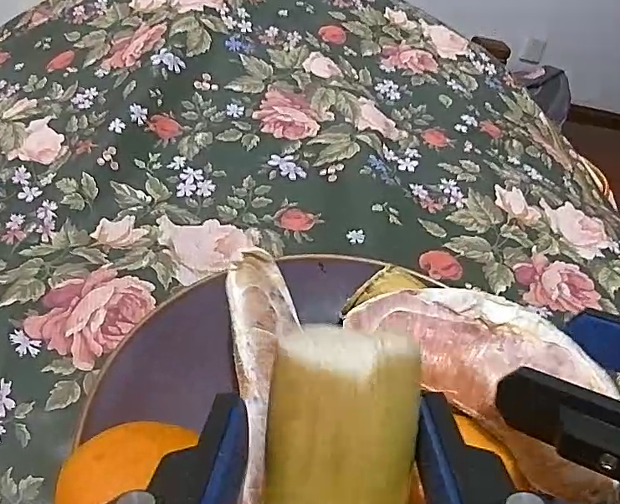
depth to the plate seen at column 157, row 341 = 19.2 centimetres
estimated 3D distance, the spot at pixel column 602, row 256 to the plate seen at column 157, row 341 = 29.5 centimetres
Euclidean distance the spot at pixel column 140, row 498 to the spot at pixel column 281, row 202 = 24.1 centimetres
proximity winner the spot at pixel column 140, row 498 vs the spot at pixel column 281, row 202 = the spot at pixel column 140, row 498
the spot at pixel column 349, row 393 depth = 10.0 centimetres
